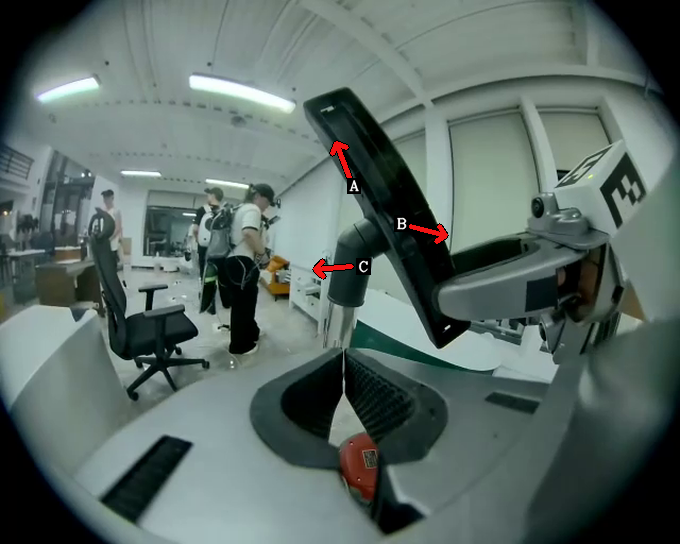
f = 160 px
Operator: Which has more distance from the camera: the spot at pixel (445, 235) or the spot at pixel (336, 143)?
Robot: spot at pixel (445, 235)
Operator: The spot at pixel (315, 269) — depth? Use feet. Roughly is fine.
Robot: 6
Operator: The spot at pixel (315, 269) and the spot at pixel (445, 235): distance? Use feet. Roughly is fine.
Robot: 5
